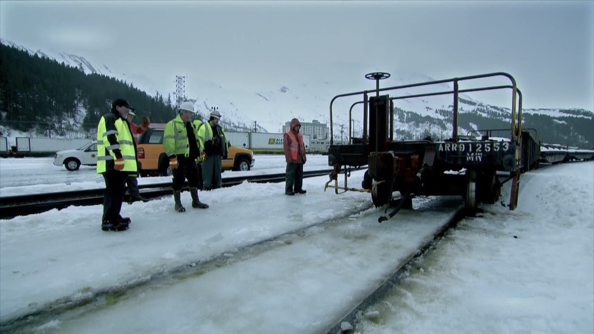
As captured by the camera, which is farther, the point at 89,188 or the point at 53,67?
the point at 53,67

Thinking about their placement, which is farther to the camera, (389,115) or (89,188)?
(89,188)

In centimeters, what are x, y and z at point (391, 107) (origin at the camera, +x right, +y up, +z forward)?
(173, 109, 593)

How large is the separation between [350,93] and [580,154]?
30.1 metres

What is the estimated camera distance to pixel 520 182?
8891mm

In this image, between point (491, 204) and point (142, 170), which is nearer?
point (491, 204)

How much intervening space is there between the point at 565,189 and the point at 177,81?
214ft

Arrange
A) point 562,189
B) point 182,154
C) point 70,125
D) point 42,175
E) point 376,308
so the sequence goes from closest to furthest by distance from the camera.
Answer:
point 376,308, point 182,154, point 562,189, point 42,175, point 70,125

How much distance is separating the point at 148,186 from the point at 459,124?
23.9ft

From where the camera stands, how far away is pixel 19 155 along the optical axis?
3186cm

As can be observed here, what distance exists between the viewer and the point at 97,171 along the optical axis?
3883 mm

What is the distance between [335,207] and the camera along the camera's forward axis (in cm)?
562

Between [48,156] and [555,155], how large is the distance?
43018 millimetres

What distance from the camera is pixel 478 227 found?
14.1 ft

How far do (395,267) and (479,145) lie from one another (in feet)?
8.26

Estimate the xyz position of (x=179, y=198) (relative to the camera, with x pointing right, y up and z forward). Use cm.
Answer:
(-185, -50, 513)

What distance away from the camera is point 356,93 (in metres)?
6.05

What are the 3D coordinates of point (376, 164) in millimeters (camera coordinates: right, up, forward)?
(1138, 29, 4645)

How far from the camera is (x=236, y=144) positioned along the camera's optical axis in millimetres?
43188

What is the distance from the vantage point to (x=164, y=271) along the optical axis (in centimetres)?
283

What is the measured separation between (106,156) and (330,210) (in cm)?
329

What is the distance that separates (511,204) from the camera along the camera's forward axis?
4.98 metres

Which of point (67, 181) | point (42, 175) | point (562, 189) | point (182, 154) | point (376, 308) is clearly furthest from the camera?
point (42, 175)
